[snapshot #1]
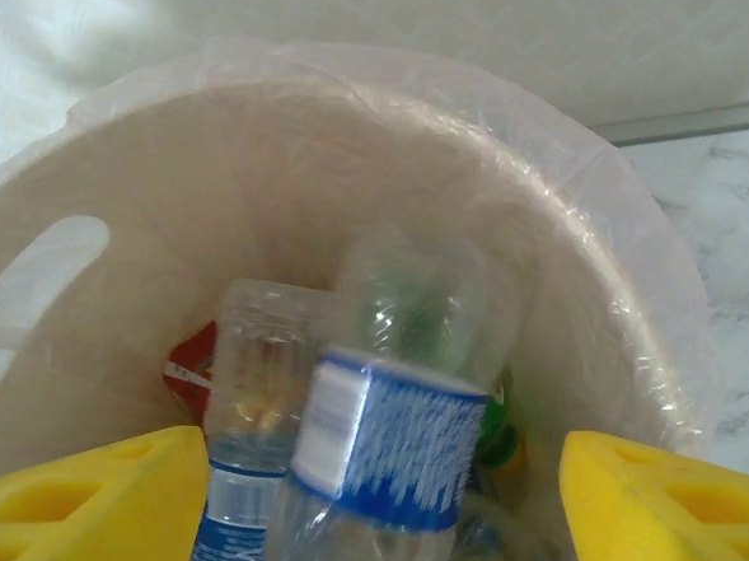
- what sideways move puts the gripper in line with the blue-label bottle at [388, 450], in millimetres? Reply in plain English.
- My estimate is 1mm to the right.
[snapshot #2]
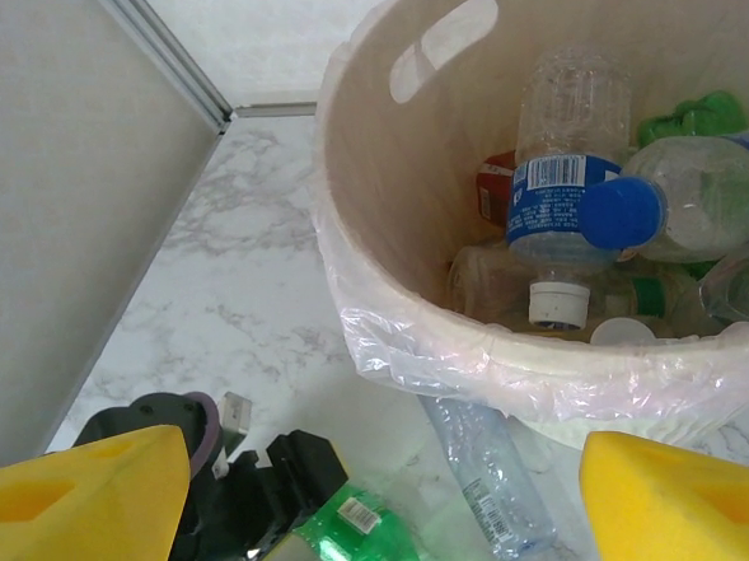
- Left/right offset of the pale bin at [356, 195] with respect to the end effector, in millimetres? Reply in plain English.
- 15mm to the left, approximately.
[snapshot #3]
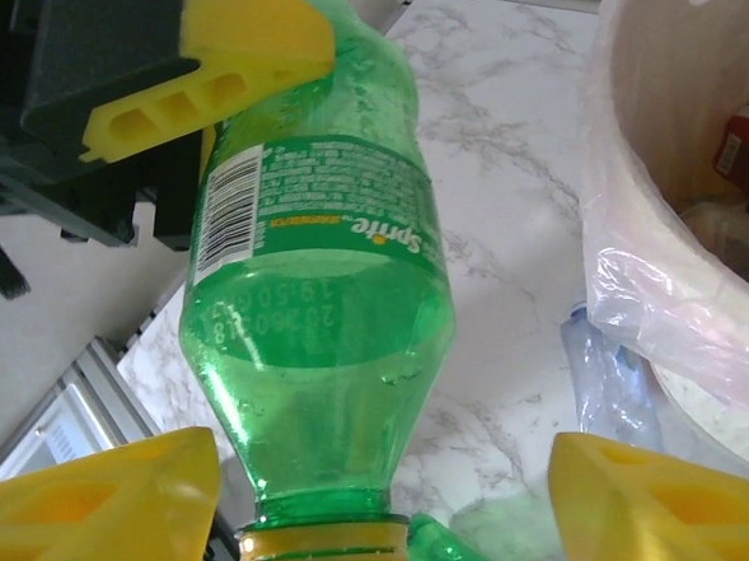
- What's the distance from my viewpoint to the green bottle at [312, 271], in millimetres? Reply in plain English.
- I'd estimate 92mm.
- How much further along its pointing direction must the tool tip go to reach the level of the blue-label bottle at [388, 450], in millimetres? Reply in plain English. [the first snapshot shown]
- Approximately 36mm.
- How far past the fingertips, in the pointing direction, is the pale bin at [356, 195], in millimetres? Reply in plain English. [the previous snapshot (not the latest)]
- Estimated 184mm.
